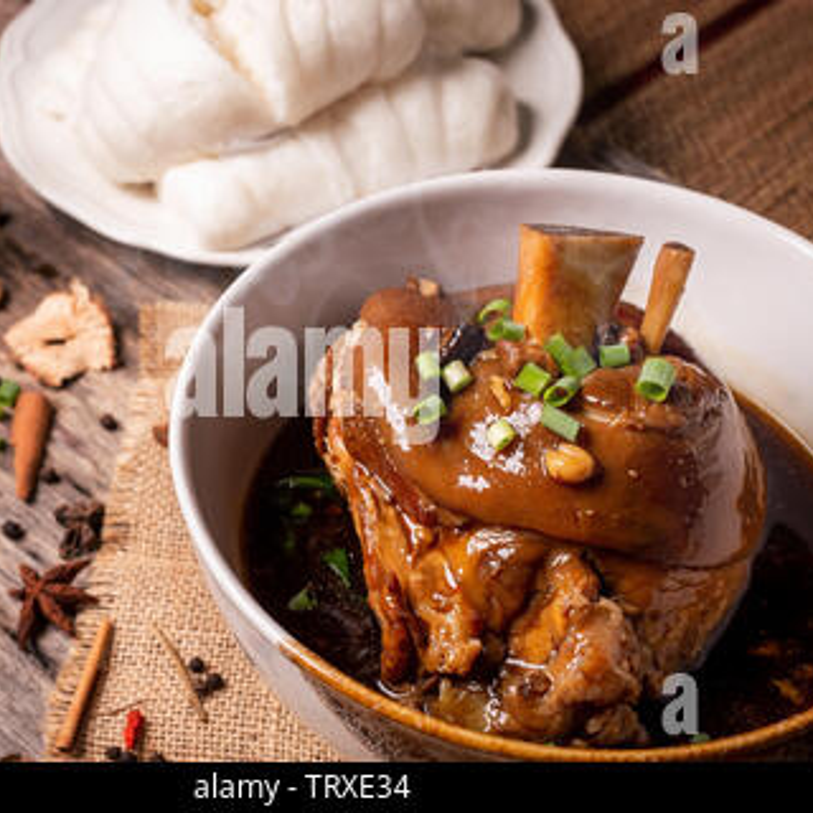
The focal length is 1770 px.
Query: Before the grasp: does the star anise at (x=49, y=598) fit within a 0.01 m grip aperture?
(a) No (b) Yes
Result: a
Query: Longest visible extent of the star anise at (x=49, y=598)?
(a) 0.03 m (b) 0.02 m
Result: a
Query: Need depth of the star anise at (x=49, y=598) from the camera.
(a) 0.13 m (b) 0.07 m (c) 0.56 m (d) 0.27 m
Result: c
